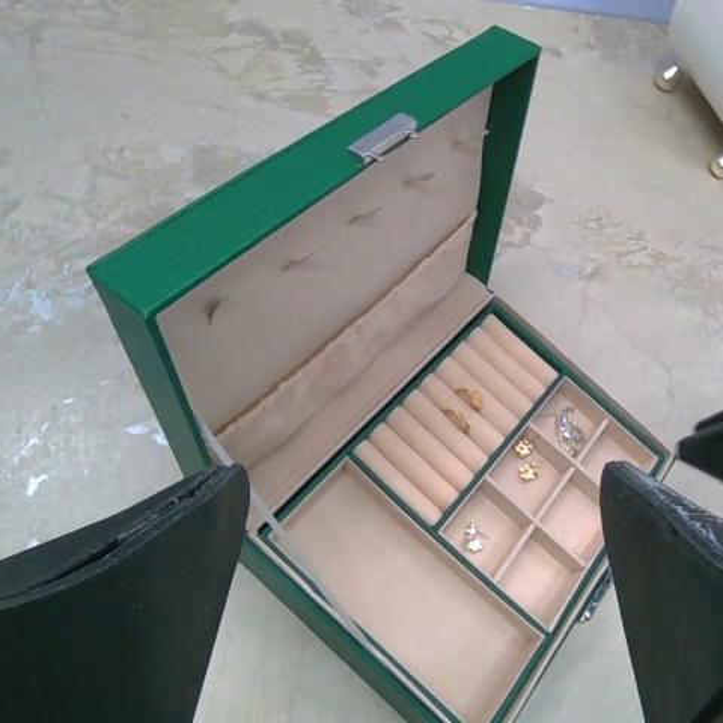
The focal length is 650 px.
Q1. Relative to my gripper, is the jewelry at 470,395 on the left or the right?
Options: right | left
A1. right

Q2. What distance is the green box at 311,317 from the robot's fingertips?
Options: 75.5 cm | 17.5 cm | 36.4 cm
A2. 17.5 cm

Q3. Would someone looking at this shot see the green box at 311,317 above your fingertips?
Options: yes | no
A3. yes

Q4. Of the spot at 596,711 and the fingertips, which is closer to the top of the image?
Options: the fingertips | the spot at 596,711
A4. the fingertips

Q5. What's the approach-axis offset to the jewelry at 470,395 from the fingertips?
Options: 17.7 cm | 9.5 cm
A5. 17.7 cm

